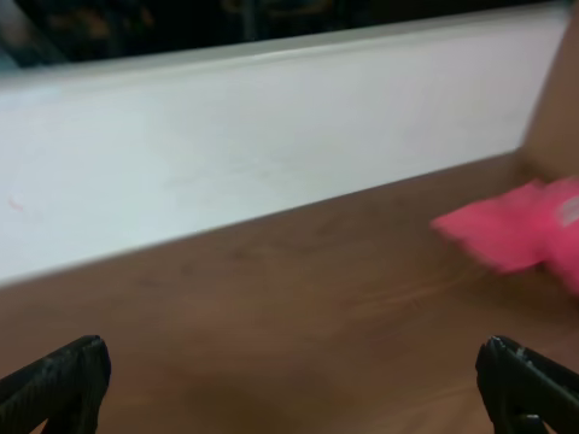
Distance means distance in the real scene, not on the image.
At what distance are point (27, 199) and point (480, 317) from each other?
846 mm

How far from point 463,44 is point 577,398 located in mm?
963

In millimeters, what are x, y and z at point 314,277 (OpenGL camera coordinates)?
(50, -122, -784)

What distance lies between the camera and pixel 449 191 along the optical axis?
0.997 metres

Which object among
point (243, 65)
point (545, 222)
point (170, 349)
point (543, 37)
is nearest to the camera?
point (170, 349)

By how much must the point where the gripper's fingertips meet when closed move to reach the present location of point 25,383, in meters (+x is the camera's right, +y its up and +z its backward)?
(-0.047, 0.004, 0.026)

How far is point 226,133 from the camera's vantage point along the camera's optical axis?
0.780m

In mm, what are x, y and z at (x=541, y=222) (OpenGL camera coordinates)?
(541, -12, -828)

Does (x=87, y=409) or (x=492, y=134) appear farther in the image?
(x=492, y=134)

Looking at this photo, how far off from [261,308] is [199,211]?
26.8 centimetres

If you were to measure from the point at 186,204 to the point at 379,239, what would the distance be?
426 millimetres

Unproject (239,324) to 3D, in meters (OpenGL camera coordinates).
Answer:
(-0.089, -0.193, -0.702)

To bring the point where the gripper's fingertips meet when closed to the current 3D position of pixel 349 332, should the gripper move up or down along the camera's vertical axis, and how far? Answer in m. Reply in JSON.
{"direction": "down", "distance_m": 0.167}

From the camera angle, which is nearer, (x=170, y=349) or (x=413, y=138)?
(x=170, y=349)

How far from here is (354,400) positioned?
58.8cm

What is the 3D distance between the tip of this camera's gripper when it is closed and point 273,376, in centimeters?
57.3

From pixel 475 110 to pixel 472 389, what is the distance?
700mm

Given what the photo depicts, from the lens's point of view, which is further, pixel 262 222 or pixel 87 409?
pixel 262 222

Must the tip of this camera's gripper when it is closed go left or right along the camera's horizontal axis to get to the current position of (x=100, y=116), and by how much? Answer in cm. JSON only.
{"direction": "left", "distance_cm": 32.5}

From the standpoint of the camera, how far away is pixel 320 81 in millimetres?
789

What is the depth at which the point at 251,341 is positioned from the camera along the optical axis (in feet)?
2.212

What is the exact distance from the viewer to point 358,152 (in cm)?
93.2

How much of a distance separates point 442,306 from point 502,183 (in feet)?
1.564

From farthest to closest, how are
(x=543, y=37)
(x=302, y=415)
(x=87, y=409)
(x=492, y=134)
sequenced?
1. (x=492, y=134)
2. (x=543, y=37)
3. (x=302, y=415)
4. (x=87, y=409)

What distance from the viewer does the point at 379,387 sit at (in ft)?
1.979

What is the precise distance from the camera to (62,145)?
26.77 inches

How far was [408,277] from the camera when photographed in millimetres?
776
